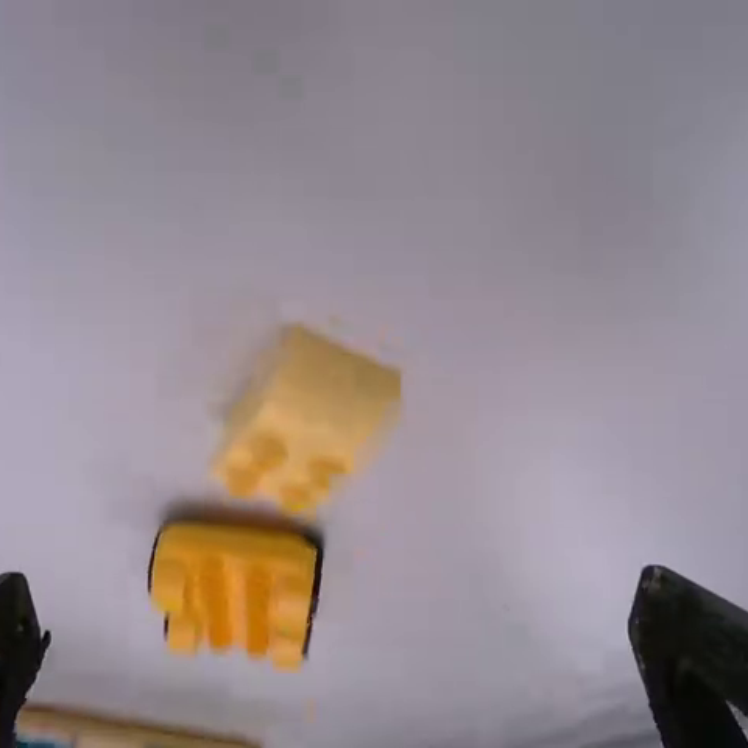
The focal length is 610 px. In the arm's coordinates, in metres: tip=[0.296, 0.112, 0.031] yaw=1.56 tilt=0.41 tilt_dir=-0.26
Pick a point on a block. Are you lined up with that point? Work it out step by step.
Block: pixel (314, 413)
Where the gripper would land: (364, 313)
Gap right in the image ≈ -0.011 m
Gap up in the image ≈ -0.017 m
Image right, in the arm's axes = (cos(yaw), sin(yaw)) = (cos(1.56), sin(1.56)) = (0.011, 1.000)
Image up, in the arm's axes = (-sin(yaw), cos(yaw)) = (-1.000, 0.011)
Move = gap right × image right + gap up × image up = -0.011 × (0.011, 1.000) + (-0.017) × (-1.000, 0.011) = (0.017, -0.011) m
Target = tip + move = (0.296, 0.112) + (0.017, -0.011) = (0.313, 0.101) m
Distance to move = √(0.017² + (-0.011)²) = 0.02025 m
Lined up (within 0.02 m)? 0.02025 ≥ 0.02, so no
